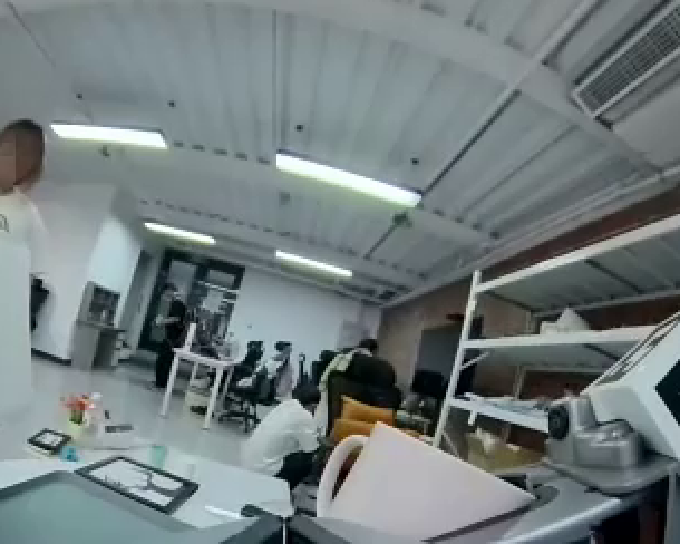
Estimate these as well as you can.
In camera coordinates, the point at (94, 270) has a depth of 418 cm.
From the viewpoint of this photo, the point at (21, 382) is 22 cm away.
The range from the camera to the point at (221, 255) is 505 cm.
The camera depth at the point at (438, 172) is 298 cm.
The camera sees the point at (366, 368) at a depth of 209 cm.
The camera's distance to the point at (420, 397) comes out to 372 cm.
